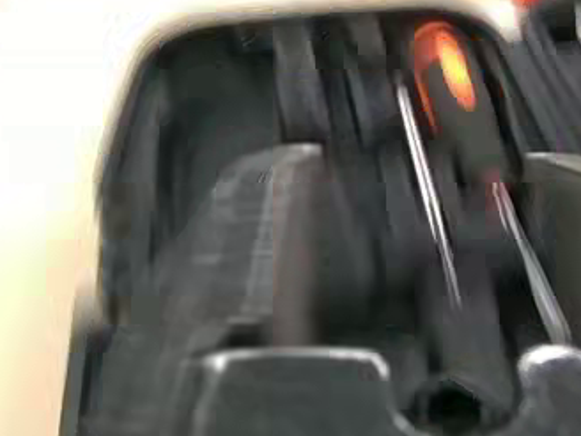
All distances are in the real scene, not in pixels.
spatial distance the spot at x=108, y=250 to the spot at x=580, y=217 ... 141 millimeters
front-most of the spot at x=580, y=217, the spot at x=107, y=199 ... the spot at x=580, y=217
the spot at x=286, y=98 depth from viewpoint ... 250 millimeters
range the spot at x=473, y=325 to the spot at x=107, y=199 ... 109 millimeters
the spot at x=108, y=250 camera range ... 198 millimeters
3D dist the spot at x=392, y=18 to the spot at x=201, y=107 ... 85 millimeters
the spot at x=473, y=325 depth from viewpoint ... 174 millimeters
